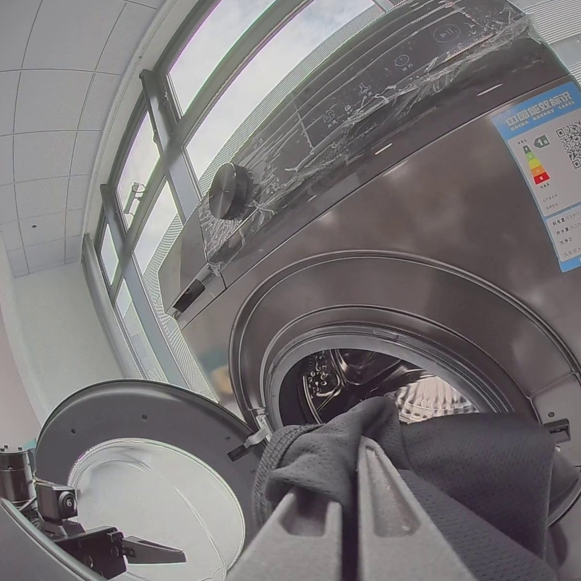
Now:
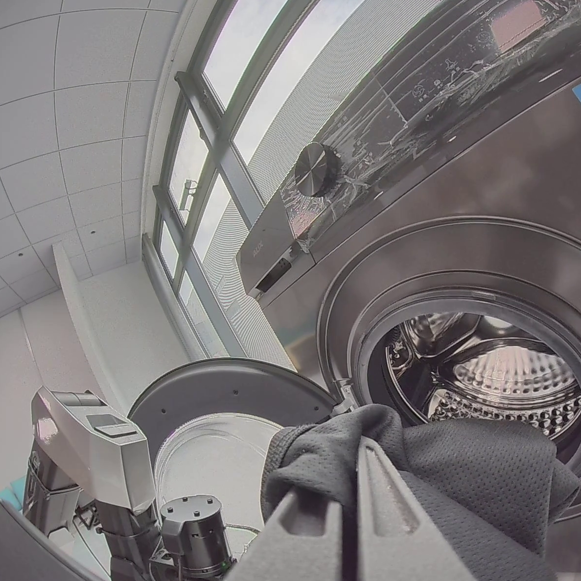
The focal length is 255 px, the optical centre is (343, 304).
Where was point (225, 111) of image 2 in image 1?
[182, 117]
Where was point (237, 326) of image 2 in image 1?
[172, 343]
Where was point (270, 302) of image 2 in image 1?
[187, 323]
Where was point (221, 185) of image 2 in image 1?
[168, 192]
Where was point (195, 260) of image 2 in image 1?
[134, 268]
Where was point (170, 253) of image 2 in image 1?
[110, 258]
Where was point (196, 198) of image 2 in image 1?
[142, 203]
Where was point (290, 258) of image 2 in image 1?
[203, 279]
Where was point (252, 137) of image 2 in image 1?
[209, 148]
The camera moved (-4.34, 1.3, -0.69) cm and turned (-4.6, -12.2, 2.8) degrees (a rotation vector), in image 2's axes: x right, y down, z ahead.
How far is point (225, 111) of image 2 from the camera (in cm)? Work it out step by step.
In image 1: (182, 117)
Lens distortion: too large to triangulate
Estimated depth ≈ 137.7 cm
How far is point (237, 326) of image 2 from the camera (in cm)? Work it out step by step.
In image 1: (172, 343)
Lens distortion: too large to triangulate
Estimated depth ≈ 256.3 cm
